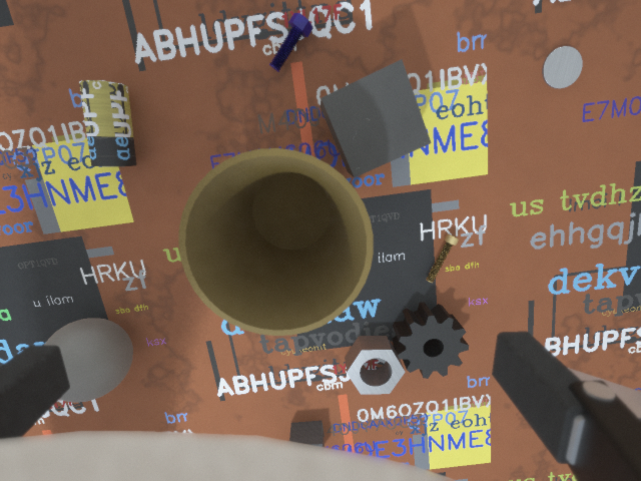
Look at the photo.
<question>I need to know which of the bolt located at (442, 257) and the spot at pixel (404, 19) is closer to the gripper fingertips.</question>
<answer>The bolt located at (442, 257).</answer>
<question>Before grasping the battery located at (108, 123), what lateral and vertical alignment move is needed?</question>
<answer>Left 117 mm and up 61 mm.</answer>
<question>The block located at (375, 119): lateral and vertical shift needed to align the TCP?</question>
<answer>Right 42 mm and up 62 mm.</answer>
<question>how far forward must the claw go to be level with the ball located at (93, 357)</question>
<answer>Roughly 125 mm.</answer>
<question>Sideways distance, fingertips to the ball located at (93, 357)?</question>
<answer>Left 137 mm.</answer>
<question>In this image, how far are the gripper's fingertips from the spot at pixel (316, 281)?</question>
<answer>Roughly 117 mm.</answer>
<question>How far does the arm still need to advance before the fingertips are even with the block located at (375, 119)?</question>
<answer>Roughly 128 mm.</answer>
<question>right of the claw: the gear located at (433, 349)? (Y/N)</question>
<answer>Y.</answer>
